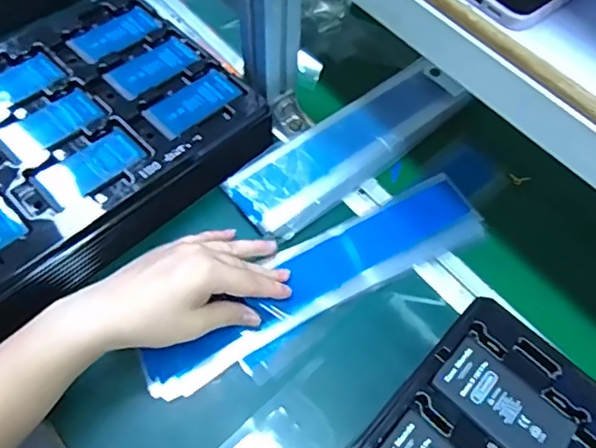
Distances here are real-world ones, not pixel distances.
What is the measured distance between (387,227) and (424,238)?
0.119ft

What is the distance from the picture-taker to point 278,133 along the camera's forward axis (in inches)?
21.75

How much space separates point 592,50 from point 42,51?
484 millimetres

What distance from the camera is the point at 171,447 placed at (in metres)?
0.43

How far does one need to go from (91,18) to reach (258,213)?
0.27m

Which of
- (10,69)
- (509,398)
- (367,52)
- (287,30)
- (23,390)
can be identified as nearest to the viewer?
(509,398)

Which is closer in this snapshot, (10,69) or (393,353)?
(393,353)

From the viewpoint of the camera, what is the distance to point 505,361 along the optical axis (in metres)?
0.36

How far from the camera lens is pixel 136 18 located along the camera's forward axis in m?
0.58

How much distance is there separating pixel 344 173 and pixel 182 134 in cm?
15.2

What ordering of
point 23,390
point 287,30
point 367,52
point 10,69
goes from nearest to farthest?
point 23,390 < point 287,30 < point 10,69 < point 367,52

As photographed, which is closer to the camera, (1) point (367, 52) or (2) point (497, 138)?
(2) point (497, 138)

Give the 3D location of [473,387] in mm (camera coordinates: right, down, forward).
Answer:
(112, 103, 350)

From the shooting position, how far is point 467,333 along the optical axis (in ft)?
1.20

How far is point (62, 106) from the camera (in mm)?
515

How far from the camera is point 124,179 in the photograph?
47.8 centimetres

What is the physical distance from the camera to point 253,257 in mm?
489

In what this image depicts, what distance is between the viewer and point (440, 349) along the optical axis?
14.21 inches

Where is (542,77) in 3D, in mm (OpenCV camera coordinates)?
(150, -90, 318)

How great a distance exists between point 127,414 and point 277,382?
0.11 metres

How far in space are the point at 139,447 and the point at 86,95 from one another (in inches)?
12.06

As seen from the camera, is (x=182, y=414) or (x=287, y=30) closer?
(x=182, y=414)

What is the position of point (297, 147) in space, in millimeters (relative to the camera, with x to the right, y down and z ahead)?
(1, -74, 525)
